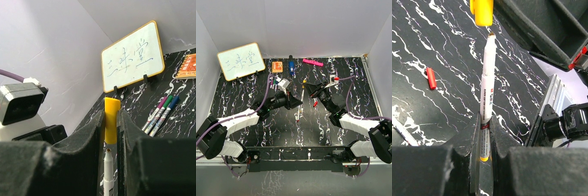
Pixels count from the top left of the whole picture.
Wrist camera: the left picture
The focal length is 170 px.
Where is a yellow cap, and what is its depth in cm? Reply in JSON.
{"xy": [111, 112], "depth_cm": 14.1}
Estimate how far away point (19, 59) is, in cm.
65.8
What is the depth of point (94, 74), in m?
0.838
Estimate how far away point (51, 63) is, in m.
0.725
